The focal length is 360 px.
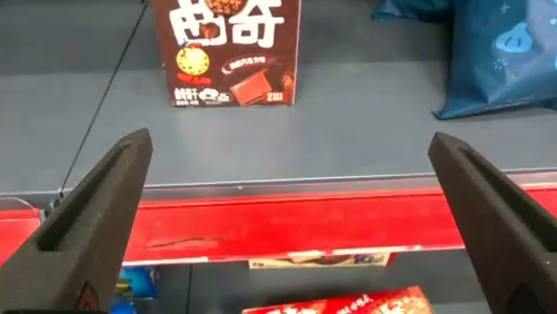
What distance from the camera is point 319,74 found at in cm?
30.5

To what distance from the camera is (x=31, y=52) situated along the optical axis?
0.33 m

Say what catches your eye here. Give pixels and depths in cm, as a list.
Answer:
- blue plastic snack bag (536, 30): 22.3 cm
- brown upright cookie box (225, 20): 21.9 cm
- shelf (280, 226): 21.1 cm

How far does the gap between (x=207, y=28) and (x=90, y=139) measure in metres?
0.11

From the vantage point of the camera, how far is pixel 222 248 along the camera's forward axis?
0.699 ft

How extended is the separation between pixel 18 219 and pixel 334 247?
0.18 metres

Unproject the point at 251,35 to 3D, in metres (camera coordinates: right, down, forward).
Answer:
(-0.017, -0.077, 0.228)

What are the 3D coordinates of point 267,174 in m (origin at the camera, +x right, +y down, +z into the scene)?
(-0.007, 0.010, 0.216)

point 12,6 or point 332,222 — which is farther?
point 12,6

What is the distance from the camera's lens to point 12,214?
7.78 inches

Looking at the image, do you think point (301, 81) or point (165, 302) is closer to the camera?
point (301, 81)

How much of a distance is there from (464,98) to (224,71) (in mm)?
167

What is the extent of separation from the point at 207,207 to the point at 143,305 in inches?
18.78

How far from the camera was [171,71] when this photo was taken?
0.24 meters

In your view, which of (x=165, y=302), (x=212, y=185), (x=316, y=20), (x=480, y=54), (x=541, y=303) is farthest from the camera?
(x=165, y=302)

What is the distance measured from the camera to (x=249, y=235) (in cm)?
21.2

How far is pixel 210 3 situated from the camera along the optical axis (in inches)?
8.30

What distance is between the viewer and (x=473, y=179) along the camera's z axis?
0.329ft
